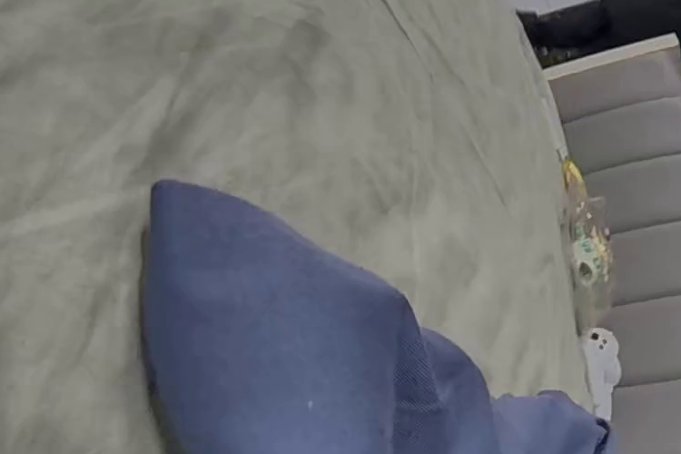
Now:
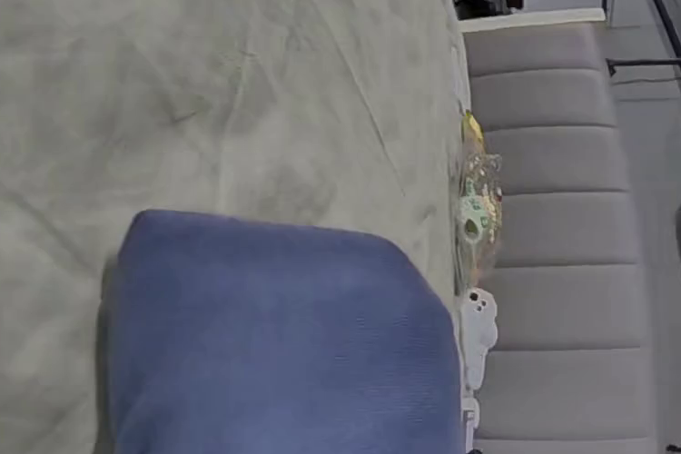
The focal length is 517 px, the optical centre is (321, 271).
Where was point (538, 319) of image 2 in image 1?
[659, 350]
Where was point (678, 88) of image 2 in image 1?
out of view
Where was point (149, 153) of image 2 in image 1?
[376, 236]
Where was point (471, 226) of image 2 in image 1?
[585, 268]
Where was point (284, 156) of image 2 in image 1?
[447, 227]
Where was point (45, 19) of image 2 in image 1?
[311, 149]
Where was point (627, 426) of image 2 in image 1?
out of view
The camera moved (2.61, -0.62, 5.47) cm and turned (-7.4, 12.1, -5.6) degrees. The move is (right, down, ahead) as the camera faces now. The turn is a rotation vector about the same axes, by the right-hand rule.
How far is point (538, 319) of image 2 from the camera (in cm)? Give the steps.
In image 1: (659, 350)
Lens distortion: too large to triangulate
Depth by eye ≈ 90.8 cm
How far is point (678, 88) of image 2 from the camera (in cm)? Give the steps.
In image 1: out of view, so can't triangulate
Depth by eye ≈ 650.7 cm
